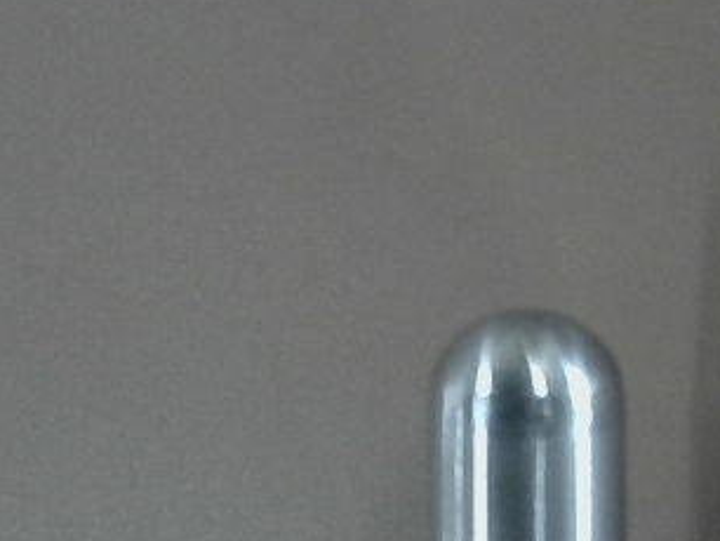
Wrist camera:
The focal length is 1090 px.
Please give distance of point column 147, row 325 from point column 180, row 393. Give it in centimeters.
Answer: 1.4 centimeters
dist point column 410, row 511 to point column 36, row 97?
(A) 6.1 centimeters
(B) 18.3 centimeters
(C) 10.5 centimeters
(D) 31.8 centimeters
Answer: (C) 10.5 centimeters
Distance from camera: which is greater, point column 502, row 502 or point column 302, row 24?
(A) point column 502, row 502
(B) point column 302, row 24
Answer: (B) point column 302, row 24
